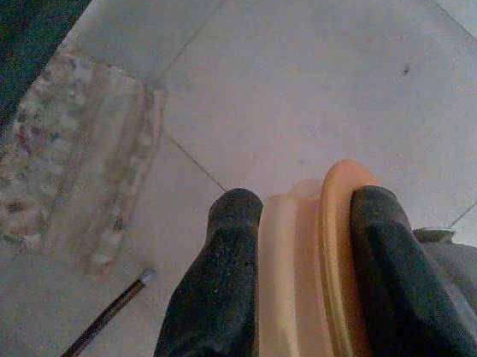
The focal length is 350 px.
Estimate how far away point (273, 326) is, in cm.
6.8
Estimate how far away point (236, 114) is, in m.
0.636
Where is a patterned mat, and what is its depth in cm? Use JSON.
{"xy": [67, 158], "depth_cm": 64.7}
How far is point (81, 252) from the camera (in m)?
0.672
